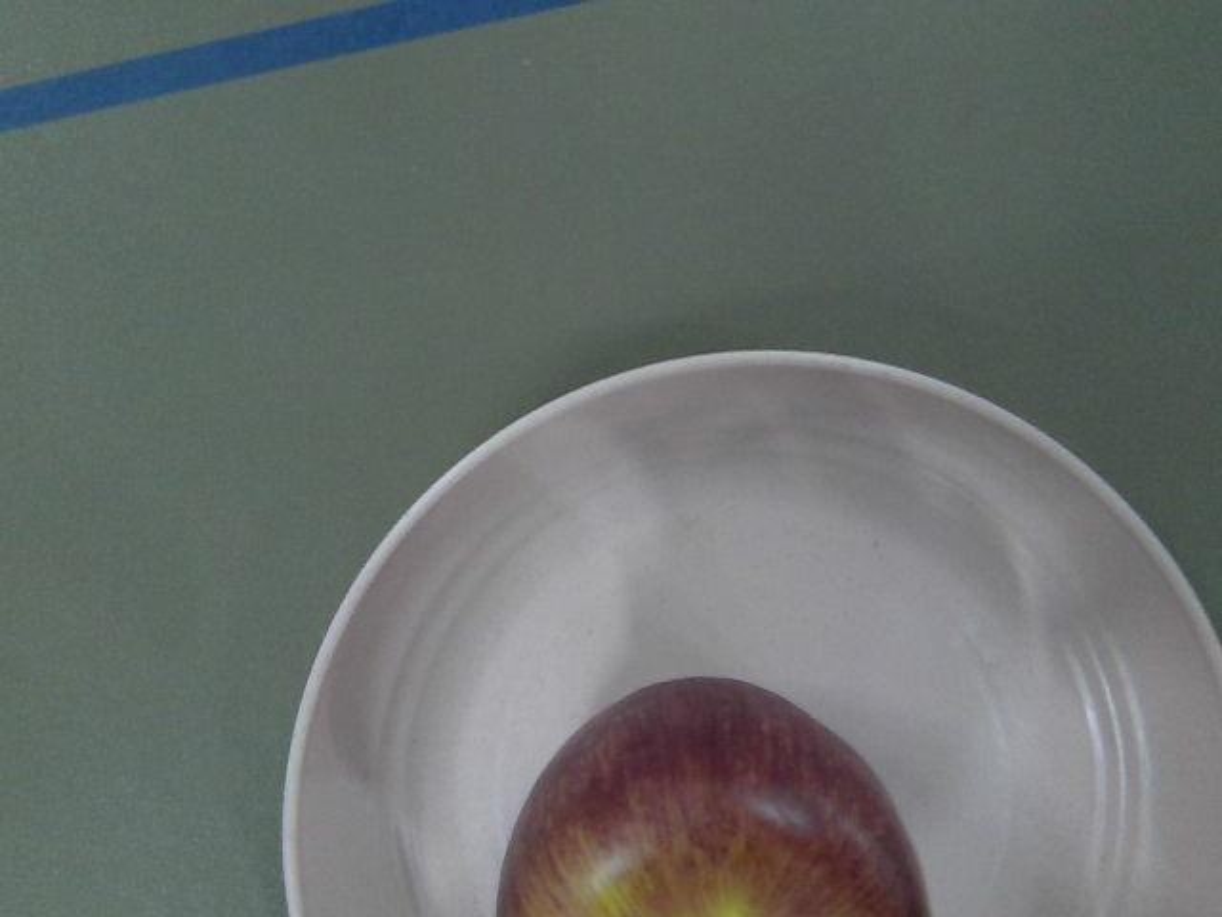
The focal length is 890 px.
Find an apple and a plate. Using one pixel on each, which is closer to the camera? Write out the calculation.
Apple: at (707, 812), depth ~ 13.8 cm
Plate: at (764, 518), depth ~ 20.4 cm
Comparison: 13.8 < 20.4
Closer to the camera: apple
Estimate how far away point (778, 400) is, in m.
0.19
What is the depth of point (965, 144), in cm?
20.6
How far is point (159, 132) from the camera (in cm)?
21.0
